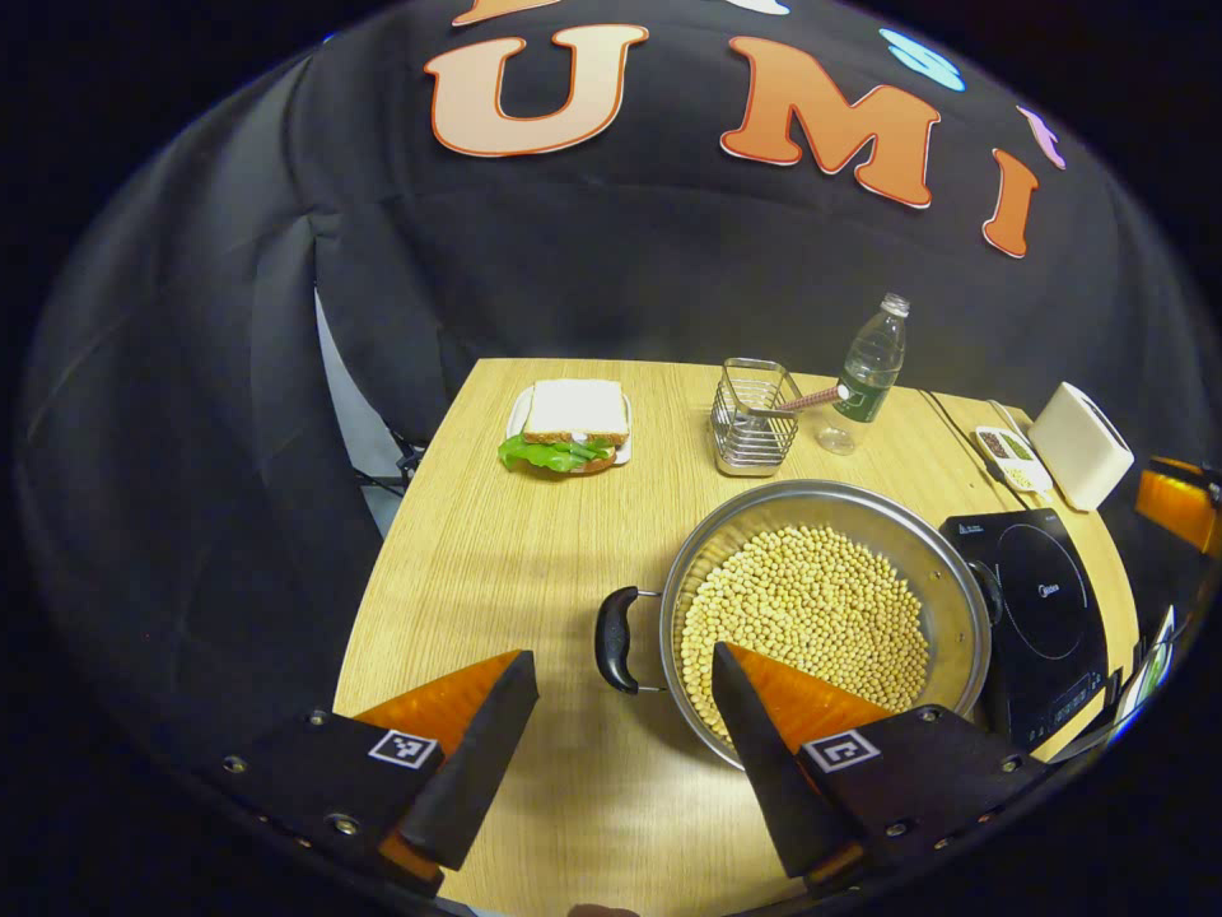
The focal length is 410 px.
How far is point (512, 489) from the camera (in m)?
0.405
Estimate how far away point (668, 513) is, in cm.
38.5
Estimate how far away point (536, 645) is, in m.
0.280
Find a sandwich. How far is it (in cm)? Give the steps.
Location: (575, 428)
Opposite edges: (523, 424), (629, 428)
Apparent span = sqrt((629 - 523)**2 + (428 - 424)**2) = 106 px
True span ~ 10.9 cm
Distance from the camera = focal length * true span / apparent span = 410 * 10.9 / 106 = 42.2 cm
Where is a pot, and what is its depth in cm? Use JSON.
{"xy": [779, 504], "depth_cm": 32.0}
